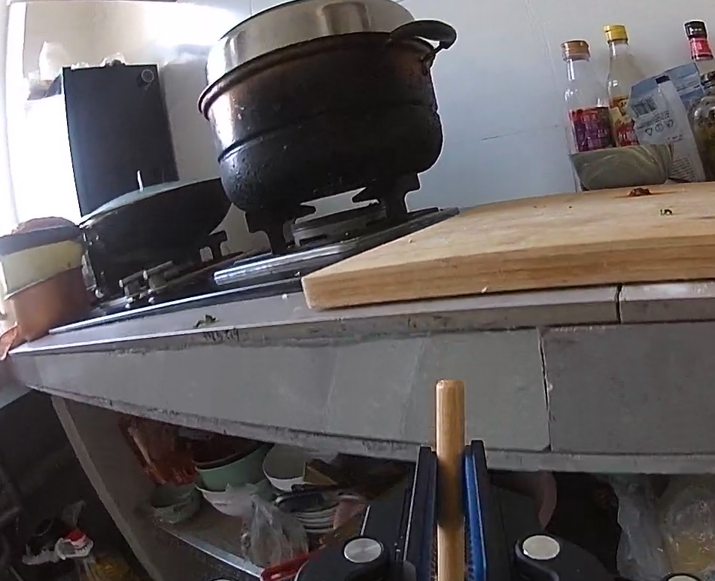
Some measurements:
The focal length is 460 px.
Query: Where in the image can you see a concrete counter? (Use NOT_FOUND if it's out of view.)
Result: (677, 332)
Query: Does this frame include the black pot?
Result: Yes.
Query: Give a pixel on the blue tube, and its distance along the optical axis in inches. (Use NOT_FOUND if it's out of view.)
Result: NOT_FOUND
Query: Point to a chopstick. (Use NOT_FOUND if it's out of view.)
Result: (449, 564)
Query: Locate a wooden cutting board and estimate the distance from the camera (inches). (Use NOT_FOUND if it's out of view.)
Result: (663, 242), 6 in
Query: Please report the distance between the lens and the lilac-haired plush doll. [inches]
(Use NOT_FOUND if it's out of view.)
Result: NOT_FOUND
